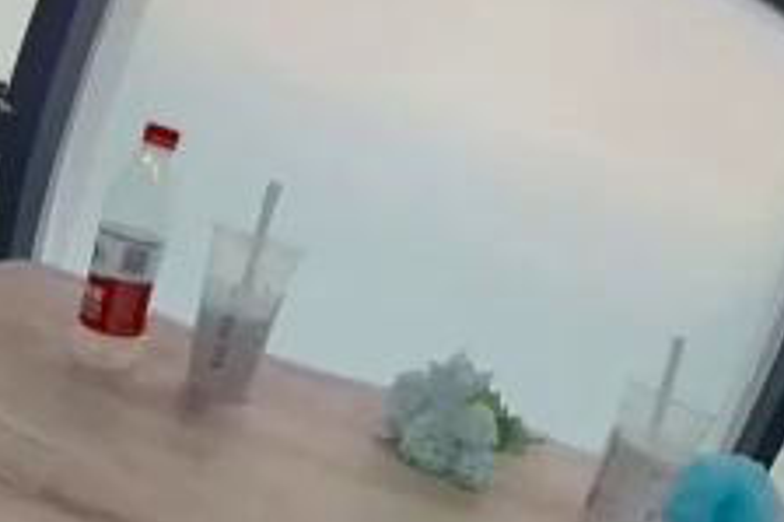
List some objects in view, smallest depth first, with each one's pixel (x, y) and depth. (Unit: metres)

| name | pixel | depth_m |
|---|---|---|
| plastic bottle | [110, 334] | 0.420 |
| clear plastic cup | [239, 310] | 0.439 |
| light blue flower | [477, 422] | 0.468 |
| light blue flower | [474, 467] | 0.469 |
| light blue flower | [428, 439] | 0.481 |
| light blue flower | [456, 380] | 0.488 |
| light blue flower | [411, 394] | 0.516 |

